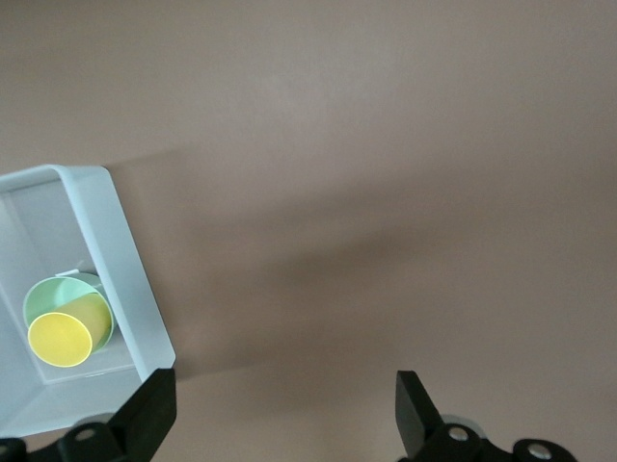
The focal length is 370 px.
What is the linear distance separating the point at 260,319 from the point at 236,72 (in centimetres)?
33.3

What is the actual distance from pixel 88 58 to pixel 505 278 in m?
0.61

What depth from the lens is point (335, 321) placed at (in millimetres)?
542

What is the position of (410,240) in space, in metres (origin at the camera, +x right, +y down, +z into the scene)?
(0.135, 0.007, 0.510)

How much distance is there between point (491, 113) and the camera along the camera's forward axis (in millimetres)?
462

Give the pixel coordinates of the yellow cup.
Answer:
[63, 338]

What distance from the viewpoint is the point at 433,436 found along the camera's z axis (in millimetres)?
106

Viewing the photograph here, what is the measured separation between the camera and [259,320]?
544 millimetres

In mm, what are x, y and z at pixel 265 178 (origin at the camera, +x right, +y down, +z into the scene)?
(-60, -74, 490)

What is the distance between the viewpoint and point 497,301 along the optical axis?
52.8 centimetres

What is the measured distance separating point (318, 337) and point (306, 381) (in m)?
0.08

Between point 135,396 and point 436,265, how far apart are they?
457mm

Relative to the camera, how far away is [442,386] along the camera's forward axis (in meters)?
0.56

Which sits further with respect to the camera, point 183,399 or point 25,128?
point 183,399

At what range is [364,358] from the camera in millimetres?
556

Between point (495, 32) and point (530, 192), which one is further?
point (530, 192)

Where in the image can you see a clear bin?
(116, 250)

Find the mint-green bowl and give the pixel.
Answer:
(53, 293)

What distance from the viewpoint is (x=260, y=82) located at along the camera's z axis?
1.491 feet

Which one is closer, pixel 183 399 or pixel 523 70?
pixel 523 70
